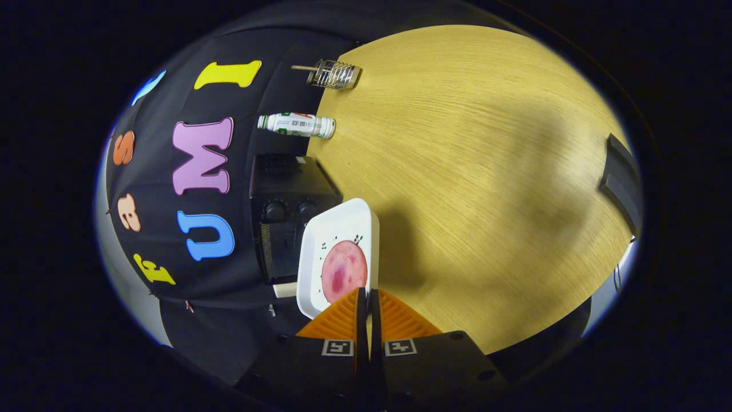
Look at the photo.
Query: Depth of the light wood-grain table seen at 474,171 from the viewer? No need to be exact. Tell me briefly.
Result: Estimated at 169 mm.
Query: Point 386,249 or the white plastic bottle seen at 296,125, which one's closer? Tell me briefly.
Result: Point 386,249 is the nearer one.
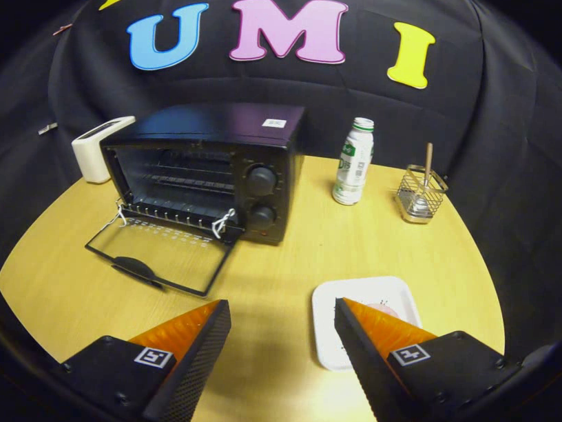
Query: Depth of point 100,202 from the viewer? No need to be exact. Tell me briefly.
Result: Estimated at 443 mm.
Query: Point 162,356 or point 313,236, which one's closer? Tell me briefly.
Result: Point 162,356 is the nearer one.
